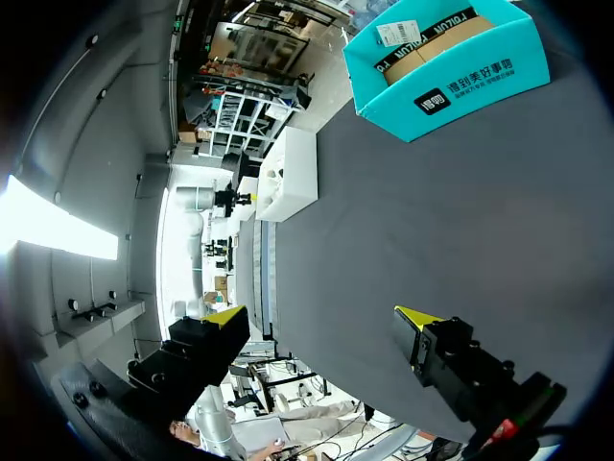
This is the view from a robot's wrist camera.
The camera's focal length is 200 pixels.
Input: Report the depth value at the point at (400, 299). In millimeters, please. A rough figure will do.
Output: 401 mm.
Input: How far off is the point at (400, 299) from the point at (290, 92) (millimeters)? A rough figure will do.
Output: 3506 mm.
Input: Find the real distance, not the image one, between the point at (189, 86) and the point at (288, 218). In millimeters, please. A rough figure will do.
Output: 3537 mm.
Input: dist the point at (372, 342) to the point at (190, 100) (millimeters)? A rough figure will do.
Output: 3915 mm.
Input: Is the point at (478, 303) more than 140 mm from where the picture was taken? Write 1 for yes and 0 for no.
Output: 1
Input: For this image, determine the depth of the point at (372, 342). In millimeters, please. A rough figure will do.
Output: 452 mm.
